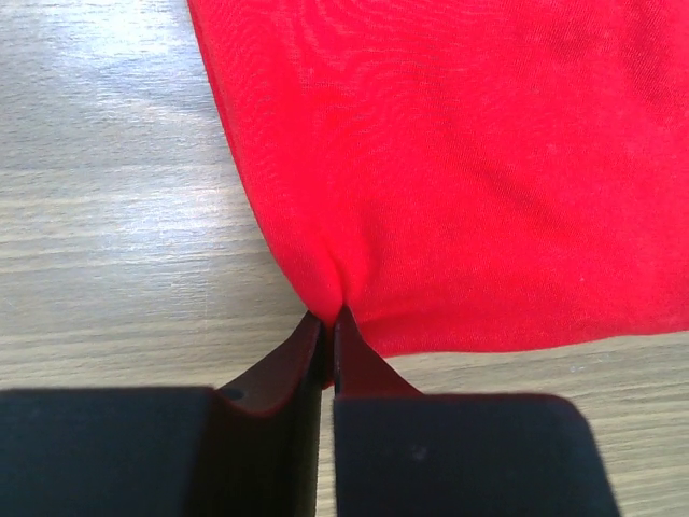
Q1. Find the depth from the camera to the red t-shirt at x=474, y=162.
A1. That's 13.5 cm.

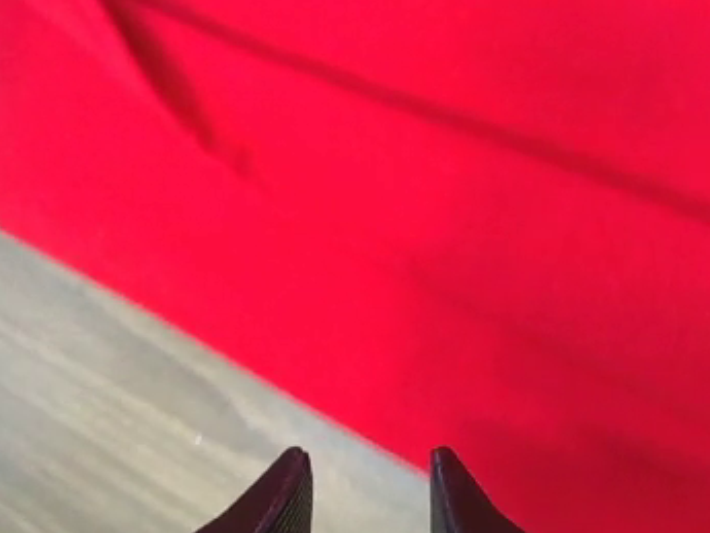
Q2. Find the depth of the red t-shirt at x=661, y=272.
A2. That's 16.2 cm.

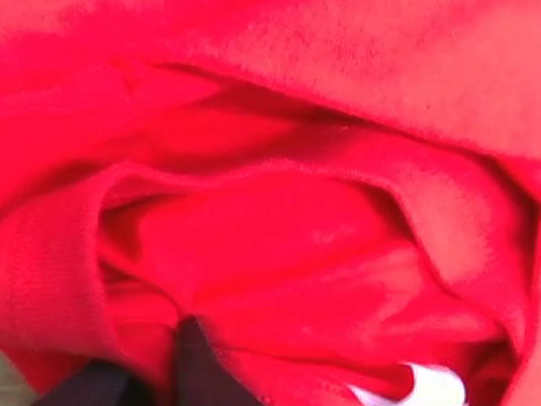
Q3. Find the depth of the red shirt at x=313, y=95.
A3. That's 13.6 cm.

